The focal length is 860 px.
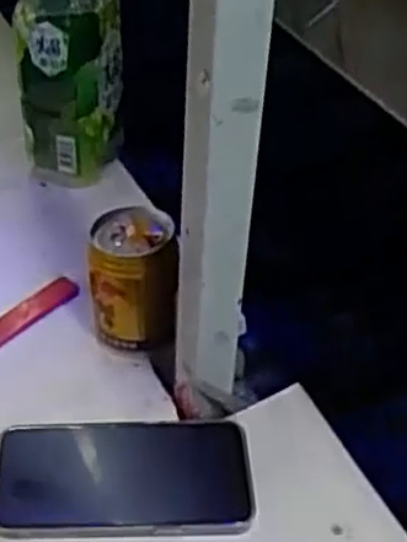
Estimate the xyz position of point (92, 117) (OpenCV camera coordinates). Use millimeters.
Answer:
(-97, -133, 750)

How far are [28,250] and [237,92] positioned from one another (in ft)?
1.14

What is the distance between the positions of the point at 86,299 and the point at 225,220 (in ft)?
0.73

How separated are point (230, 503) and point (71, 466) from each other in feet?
0.35

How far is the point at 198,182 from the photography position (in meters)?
0.49

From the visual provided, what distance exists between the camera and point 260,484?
1.806 feet

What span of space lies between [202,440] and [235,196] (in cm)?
17.5

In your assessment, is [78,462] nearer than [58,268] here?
Yes

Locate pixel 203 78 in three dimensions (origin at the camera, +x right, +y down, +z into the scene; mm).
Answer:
(-1, -94, 431)

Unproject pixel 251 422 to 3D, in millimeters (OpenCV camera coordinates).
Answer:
(32, 102, 581)

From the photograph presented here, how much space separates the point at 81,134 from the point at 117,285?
216mm

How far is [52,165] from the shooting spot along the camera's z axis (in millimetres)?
777

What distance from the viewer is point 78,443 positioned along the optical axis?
56.2 centimetres

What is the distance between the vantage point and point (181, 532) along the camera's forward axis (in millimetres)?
517

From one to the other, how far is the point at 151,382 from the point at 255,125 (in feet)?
0.75

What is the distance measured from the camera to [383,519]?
540 millimetres

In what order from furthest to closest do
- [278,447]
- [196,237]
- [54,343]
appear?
[54,343] → [278,447] → [196,237]

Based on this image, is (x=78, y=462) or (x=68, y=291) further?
(x=68, y=291)

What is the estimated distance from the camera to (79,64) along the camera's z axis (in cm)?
72.5

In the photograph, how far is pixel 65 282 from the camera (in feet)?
2.25

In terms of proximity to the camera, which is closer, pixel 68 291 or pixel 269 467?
pixel 269 467

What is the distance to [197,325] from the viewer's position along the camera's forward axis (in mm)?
542

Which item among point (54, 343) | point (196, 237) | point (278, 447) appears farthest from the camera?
point (54, 343)
